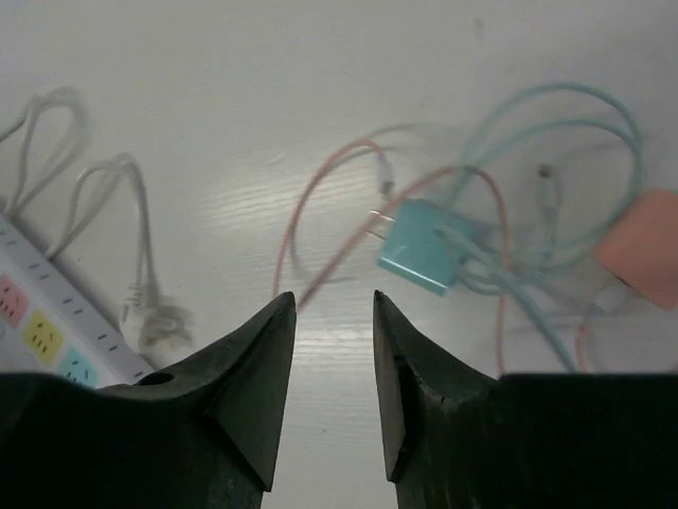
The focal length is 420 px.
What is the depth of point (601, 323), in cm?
22.4
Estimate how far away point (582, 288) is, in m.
0.225
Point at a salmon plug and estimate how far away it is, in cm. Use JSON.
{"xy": [641, 249], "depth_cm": 19.5}
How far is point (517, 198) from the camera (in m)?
0.231
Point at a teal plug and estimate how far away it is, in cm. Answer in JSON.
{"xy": [424, 246], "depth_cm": 22.9}
